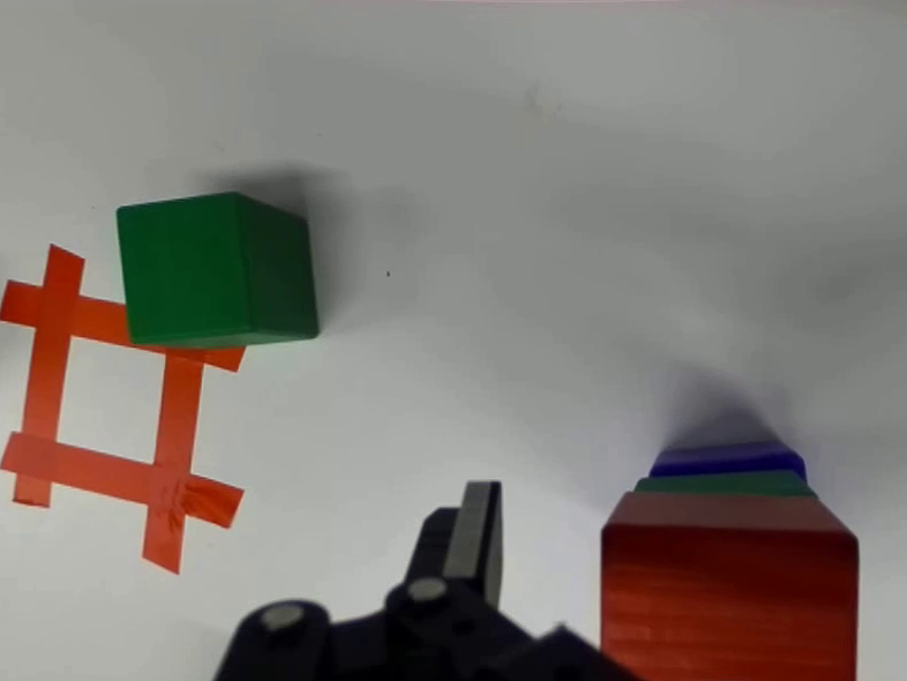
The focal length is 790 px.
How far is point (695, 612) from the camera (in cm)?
15.8
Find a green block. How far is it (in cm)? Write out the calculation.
Position in the image: (215, 249)
Edges: (209, 195), (226, 347)
Apparent size = √((226 − 209)² + (347 − 195)²) = 153 px
Actual size ≈ 5.3 cm
Depth = focal length × actual size ÷ apparent size = 790 × 5.3 ÷ 153 = 27.4 cm
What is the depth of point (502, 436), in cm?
31.6
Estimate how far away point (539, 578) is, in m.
0.316
